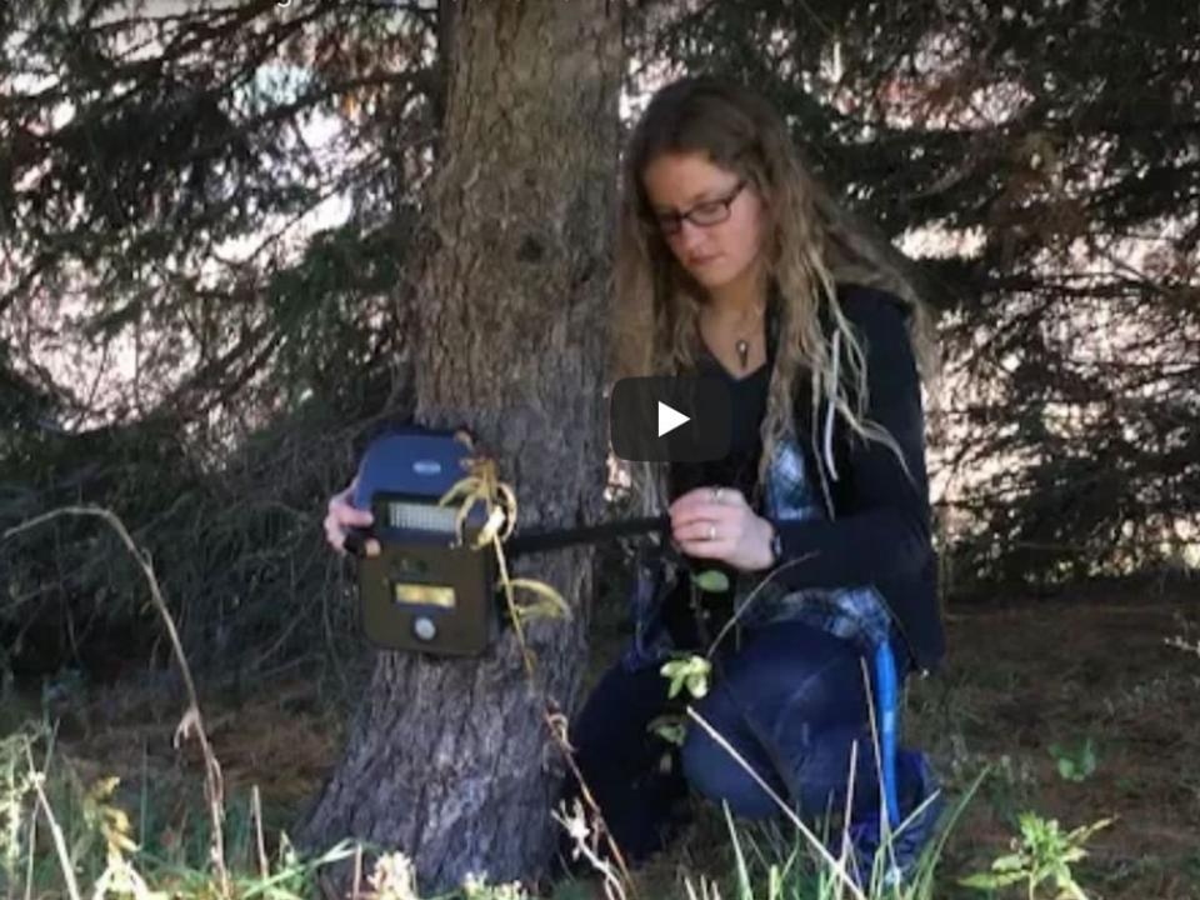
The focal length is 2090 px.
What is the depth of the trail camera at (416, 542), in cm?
301.6
